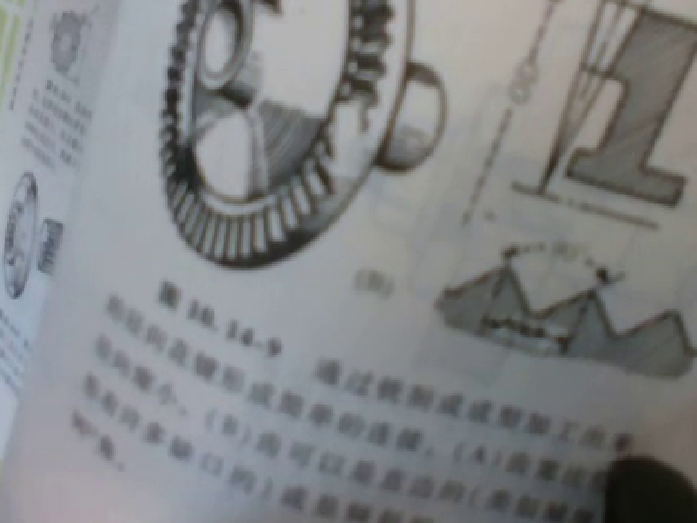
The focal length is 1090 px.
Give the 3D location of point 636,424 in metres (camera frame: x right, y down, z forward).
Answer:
(0.030, 0.017, 0.115)

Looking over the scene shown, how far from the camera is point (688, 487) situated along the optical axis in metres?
0.11

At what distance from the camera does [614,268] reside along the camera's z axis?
0.364ft

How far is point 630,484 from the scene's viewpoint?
110 millimetres

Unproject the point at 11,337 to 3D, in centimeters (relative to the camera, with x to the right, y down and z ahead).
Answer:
(-9.0, 2.0, 29.4)

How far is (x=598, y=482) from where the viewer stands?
117 millimetres

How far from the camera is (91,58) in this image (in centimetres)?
25.6

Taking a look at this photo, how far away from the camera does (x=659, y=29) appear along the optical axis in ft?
0.35

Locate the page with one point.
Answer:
(500, 247)

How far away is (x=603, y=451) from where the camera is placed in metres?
0.12

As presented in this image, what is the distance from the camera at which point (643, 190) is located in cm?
10.9
